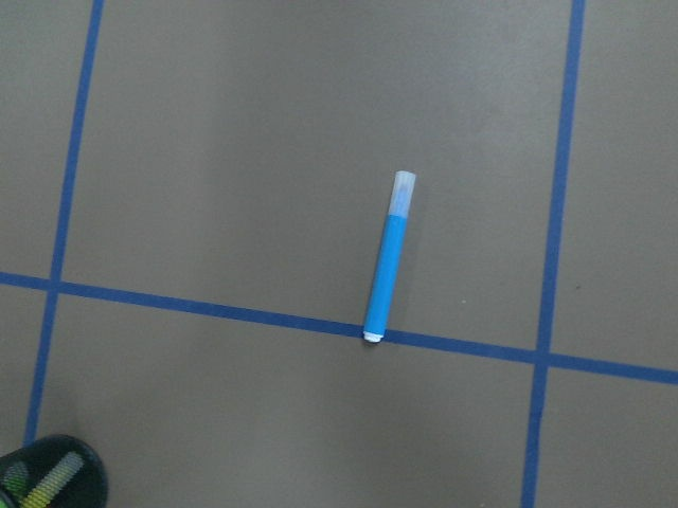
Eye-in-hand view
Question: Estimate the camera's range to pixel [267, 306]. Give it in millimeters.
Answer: About 386 mm from the camera.

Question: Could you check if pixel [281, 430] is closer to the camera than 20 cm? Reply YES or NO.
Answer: NO.

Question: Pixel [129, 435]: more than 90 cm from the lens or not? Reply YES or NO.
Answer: NO.

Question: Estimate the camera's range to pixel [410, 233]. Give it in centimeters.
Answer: The camera is 37.9 cm from pixel [410, 233].

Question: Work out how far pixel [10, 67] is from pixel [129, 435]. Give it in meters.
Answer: It's about 0.333 m.

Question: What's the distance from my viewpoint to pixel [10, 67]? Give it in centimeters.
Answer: 42.5 cm.

